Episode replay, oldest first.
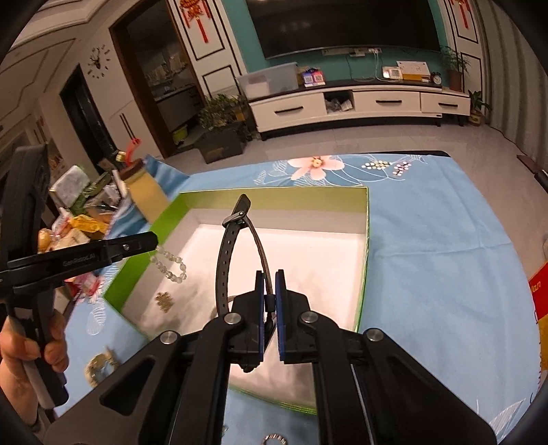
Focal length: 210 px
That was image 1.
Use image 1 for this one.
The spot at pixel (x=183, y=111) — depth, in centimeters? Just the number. 290
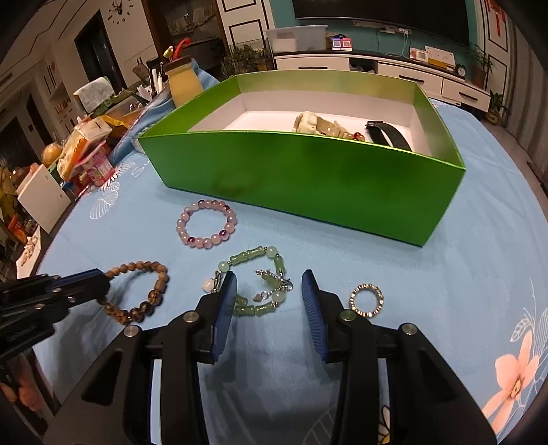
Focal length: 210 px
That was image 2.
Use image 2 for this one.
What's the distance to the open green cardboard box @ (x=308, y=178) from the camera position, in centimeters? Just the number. 13
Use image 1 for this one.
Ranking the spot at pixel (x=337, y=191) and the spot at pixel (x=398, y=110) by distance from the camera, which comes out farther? spot at pixel (x=398, y=110)
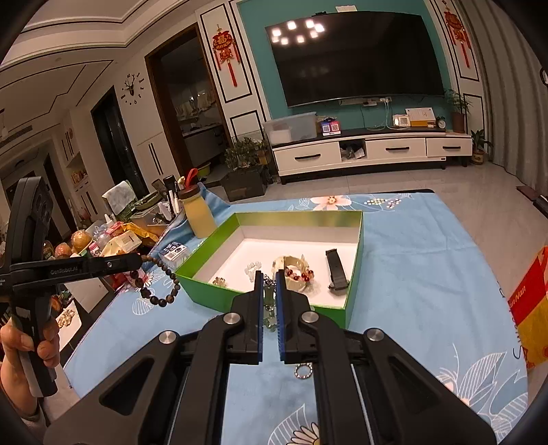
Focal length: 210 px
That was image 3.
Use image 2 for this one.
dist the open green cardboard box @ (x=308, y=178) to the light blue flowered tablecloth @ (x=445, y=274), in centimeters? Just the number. 12
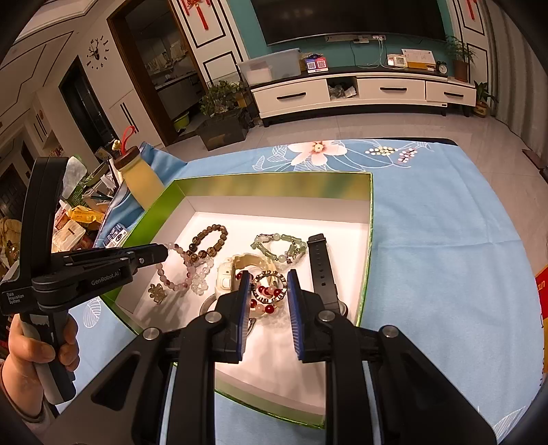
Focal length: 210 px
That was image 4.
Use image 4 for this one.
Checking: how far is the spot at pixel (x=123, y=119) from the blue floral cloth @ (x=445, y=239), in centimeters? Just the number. 322
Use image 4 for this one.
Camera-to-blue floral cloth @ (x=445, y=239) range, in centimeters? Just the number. 18
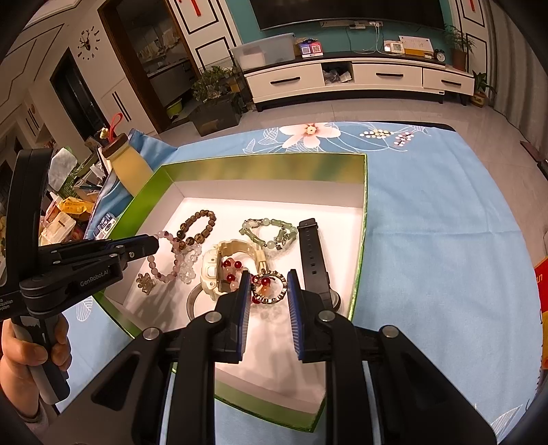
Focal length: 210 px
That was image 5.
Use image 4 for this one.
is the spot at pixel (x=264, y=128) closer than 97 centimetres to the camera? No
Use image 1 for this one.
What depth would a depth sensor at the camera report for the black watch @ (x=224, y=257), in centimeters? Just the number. 12
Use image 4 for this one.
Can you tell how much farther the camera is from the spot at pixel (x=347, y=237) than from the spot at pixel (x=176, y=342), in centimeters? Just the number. 16
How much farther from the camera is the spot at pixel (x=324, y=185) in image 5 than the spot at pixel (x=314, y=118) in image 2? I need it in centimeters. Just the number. 3
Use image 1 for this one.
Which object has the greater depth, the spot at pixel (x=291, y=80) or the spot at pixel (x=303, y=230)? spot at pixel (x=291, y=80)
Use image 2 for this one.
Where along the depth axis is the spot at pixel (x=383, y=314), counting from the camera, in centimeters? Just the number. 11
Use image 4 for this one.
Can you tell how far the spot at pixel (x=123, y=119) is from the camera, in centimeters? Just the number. 207
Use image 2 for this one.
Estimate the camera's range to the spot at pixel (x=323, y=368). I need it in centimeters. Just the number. 10
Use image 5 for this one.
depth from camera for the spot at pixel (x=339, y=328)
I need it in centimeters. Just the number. 7
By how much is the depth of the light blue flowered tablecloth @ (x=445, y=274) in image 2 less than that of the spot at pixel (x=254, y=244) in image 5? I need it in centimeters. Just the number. 10
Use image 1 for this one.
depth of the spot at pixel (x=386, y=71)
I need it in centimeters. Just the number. 129
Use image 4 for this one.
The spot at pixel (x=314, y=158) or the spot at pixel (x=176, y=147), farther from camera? spot at pixel (x=176, y=147)
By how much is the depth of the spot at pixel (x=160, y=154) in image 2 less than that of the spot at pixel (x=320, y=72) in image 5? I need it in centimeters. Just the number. 108
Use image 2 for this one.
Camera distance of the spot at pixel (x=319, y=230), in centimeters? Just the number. 16
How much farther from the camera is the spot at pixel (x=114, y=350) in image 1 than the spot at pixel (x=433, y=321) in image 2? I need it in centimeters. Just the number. 11
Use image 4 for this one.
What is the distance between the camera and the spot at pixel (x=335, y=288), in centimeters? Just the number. 16
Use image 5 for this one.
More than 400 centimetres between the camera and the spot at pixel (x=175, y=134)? No
